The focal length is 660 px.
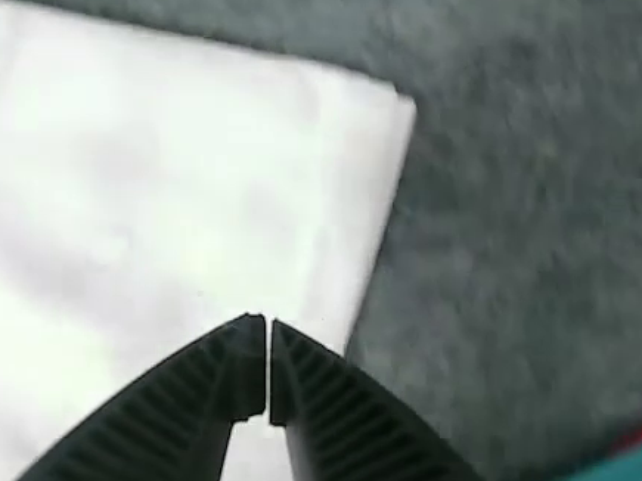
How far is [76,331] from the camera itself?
0.615 feet

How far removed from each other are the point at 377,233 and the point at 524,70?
62mm

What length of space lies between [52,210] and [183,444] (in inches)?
4.22

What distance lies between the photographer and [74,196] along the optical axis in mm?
180

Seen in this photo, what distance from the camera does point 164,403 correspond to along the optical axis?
0.339 feet

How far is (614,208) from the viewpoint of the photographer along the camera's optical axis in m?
0.200

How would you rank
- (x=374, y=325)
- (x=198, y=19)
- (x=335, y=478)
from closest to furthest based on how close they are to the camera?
(x=335, y=478)
(x=198, y=19)
(x=374, y=325)

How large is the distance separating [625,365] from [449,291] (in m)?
0.062

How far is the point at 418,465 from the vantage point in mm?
93

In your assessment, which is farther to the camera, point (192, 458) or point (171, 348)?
point (171, 348)

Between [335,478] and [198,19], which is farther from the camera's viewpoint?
[198,19]

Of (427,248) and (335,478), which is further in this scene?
(427,248)

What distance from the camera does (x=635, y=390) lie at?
0.212 meters

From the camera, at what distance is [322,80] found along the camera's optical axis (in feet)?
0.599

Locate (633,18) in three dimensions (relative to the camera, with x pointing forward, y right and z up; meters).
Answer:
(0.189, 0.089, 0.063)

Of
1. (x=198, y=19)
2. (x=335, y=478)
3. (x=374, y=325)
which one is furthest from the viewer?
(x=374, y=325)

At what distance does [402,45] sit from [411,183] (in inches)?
1.52

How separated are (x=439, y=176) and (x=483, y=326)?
0.048 metres

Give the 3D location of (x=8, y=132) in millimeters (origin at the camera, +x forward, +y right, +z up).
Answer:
(175, -83, 29)

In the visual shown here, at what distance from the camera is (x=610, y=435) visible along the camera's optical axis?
0.701 ft

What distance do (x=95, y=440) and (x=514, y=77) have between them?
0.148m

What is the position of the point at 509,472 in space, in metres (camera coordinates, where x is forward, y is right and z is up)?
(0.212, 0.059, -0.073)

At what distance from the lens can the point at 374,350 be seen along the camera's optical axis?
0.199 m
